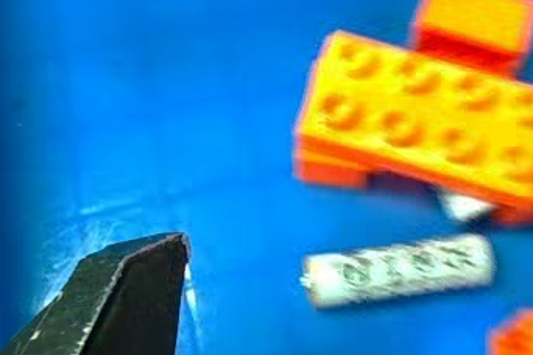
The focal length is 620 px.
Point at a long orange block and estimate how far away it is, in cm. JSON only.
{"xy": [391, 109], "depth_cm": 14.5}
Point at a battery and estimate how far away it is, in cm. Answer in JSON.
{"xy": [432, 265], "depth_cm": 14.9}
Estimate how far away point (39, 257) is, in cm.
15.6
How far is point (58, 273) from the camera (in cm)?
15.5
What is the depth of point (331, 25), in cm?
18.3
